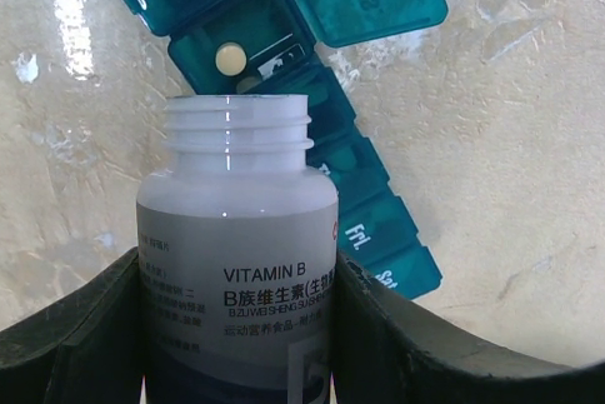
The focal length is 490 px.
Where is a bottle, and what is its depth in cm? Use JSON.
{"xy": [238, 220], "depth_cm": 10.2}
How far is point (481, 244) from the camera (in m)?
0.223
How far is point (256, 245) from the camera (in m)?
0.103
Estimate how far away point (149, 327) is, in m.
0.118
